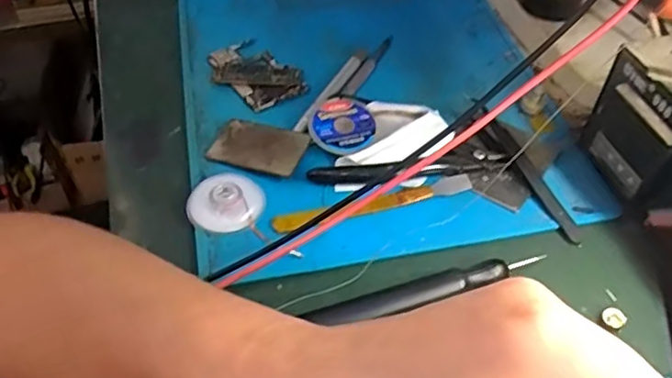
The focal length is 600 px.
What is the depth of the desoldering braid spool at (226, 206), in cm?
35.5
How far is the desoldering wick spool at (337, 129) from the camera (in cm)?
39.2
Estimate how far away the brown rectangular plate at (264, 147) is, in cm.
38.5
